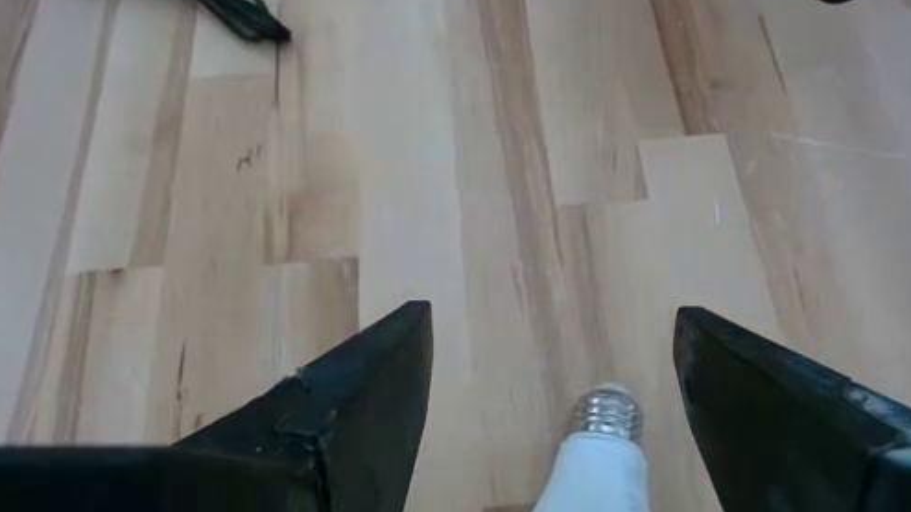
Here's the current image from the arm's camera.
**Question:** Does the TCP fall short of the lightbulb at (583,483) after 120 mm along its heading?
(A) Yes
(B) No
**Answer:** B

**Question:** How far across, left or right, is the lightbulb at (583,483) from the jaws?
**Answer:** 16 mm right

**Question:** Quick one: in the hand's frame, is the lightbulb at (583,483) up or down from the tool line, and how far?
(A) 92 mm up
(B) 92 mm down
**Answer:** B

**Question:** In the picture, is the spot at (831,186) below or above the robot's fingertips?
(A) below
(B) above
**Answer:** B

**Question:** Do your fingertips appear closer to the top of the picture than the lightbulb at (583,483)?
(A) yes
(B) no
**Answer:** A

